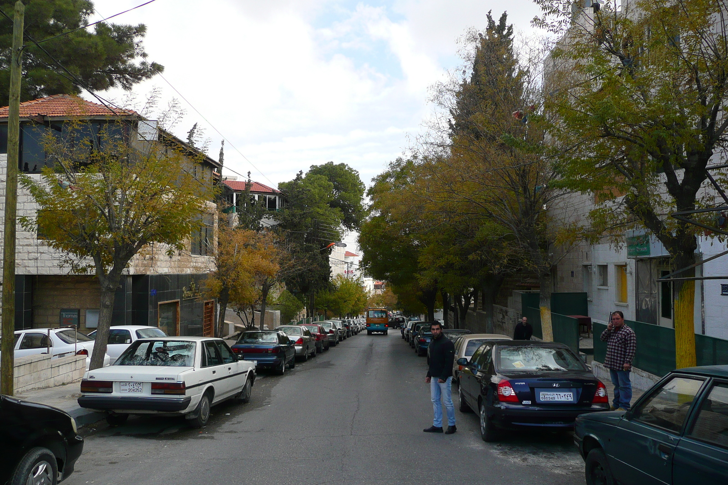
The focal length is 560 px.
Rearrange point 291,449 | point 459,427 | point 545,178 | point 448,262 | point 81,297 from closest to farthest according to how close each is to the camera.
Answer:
1. point 291,449
2. point 459,427
3. point 545,178
4. point 81,297
5. point 448,262

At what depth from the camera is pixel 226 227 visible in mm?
24266

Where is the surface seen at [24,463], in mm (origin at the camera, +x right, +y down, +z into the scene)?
(-3005, 1957, 4941)

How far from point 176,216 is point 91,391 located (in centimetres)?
431

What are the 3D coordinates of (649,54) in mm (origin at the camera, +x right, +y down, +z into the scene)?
(4592, -3018, 8969)

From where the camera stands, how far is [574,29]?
1021 centimetres

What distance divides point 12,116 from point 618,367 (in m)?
11.2

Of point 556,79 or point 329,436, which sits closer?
point 329,436

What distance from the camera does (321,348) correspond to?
2706cm

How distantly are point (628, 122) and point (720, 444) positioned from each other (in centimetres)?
589

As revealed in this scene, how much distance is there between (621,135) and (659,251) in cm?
780

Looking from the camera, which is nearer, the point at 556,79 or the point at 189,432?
the point at 189,432

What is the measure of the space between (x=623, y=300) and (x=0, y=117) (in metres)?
23.2

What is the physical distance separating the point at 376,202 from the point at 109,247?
960 inches

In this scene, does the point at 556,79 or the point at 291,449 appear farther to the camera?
the point at 556,79

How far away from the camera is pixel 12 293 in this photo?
946cm

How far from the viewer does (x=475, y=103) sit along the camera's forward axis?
17.3 metres

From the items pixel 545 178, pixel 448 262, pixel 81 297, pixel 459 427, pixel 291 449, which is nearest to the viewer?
pixel 291 449

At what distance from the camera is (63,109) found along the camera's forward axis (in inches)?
783

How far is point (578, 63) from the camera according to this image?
437 inches

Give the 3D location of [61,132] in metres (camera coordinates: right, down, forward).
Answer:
(-9.25, -3.38, 17.09)

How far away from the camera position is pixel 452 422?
27.7 feet

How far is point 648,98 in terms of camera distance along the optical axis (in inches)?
348
